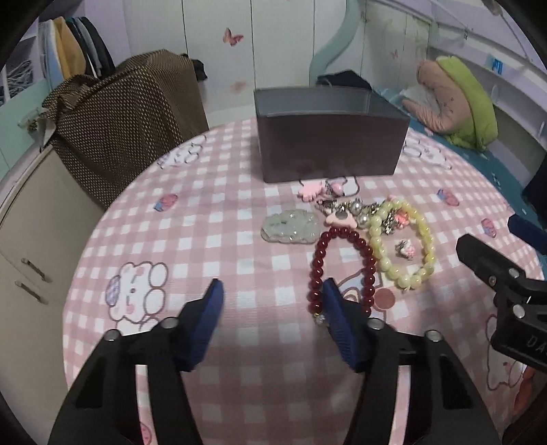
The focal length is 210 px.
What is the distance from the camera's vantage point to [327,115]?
0.146m

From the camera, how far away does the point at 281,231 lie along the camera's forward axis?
0.154m

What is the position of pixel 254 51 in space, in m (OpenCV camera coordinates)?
(-0.128, -1.107, 0.972)

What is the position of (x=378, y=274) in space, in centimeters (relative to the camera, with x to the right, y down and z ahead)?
(7.2, 3.1, 13.3)

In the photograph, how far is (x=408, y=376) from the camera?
0.086 meters

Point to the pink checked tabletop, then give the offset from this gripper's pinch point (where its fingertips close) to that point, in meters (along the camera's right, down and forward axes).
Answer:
[205,240], offset (-0.054, -0.027, 0.028)

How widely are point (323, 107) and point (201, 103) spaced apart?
0.887m

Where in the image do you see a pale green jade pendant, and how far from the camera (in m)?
(291, 228), 0.156 m

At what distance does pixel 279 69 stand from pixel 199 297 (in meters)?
1.468

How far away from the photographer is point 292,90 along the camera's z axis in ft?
0.669

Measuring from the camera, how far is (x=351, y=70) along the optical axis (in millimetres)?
1069

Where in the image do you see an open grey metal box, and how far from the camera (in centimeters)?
(328, 154), 17.7 centimeters

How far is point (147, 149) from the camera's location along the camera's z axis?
548 mm

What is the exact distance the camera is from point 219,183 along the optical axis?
0.660ft

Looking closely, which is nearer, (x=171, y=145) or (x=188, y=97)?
(x=171, y=145)

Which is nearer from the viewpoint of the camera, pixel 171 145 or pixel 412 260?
pixel 412 260

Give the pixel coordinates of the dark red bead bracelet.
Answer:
(320, 270)

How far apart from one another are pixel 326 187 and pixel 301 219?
0.047m

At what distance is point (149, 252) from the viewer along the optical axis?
154 millimetres

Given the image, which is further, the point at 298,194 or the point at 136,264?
the point at 298,194

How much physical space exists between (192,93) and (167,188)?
2.595ft
